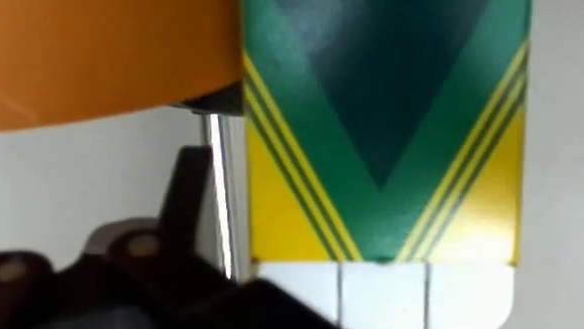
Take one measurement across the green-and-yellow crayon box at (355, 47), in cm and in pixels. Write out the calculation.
True size ≈ 5.5 cm
Endpoints: (242, 47), (527, 47)
Size in the image = 527 - 242 = 285 px
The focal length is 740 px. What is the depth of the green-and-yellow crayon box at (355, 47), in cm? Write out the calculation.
Depth = focal length * true size / size in the image = 740 * 5.5 / 285 = 14.3 cm
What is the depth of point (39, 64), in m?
0.12
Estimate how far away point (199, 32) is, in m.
0.14
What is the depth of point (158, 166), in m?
0.45
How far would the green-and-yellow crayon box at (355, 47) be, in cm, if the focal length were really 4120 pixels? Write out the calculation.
Depth = focal length * true size / size in the image = 4120 * 5.5 / 285 = 79.5 cm
